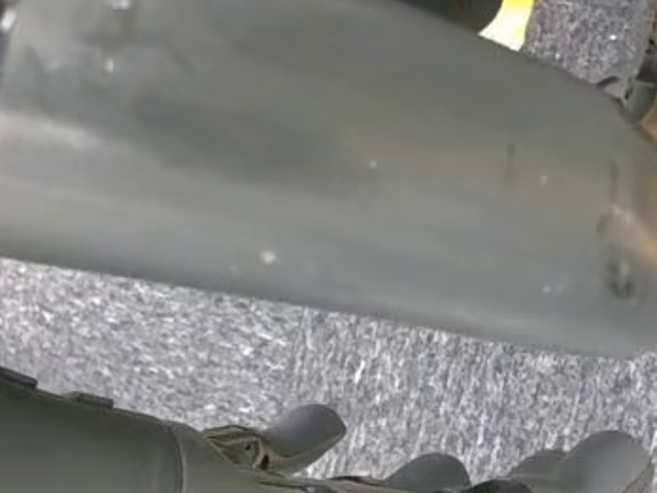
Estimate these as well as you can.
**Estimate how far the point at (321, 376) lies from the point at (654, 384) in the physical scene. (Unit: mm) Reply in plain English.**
Roughly 316 millimeters.

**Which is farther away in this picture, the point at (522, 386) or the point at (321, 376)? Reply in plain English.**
The point at (321, 376) sits farther back.

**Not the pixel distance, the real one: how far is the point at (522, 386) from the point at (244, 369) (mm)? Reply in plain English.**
About 307 millimeters.

